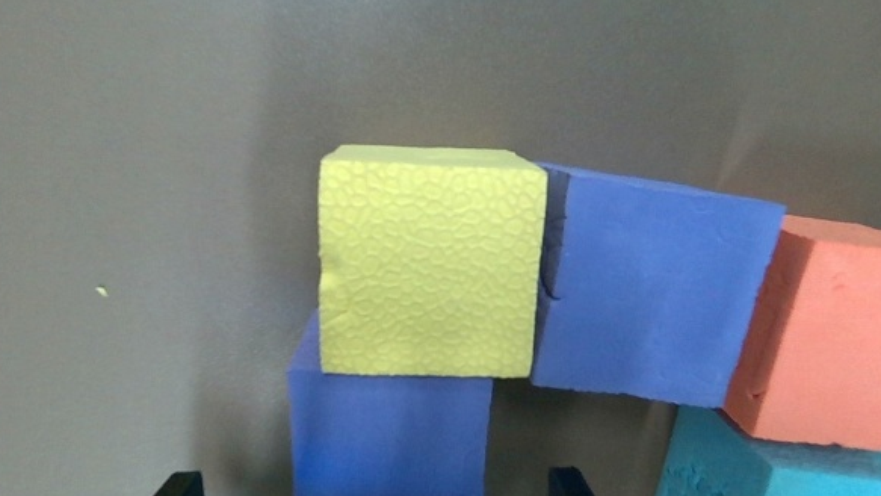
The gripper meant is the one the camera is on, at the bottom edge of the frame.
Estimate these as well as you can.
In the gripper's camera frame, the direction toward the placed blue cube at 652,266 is up.
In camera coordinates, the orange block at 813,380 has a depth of 17 cm.
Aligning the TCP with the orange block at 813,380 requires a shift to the right.
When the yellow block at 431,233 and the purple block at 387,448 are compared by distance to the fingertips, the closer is the purple block.
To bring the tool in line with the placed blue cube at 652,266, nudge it right.
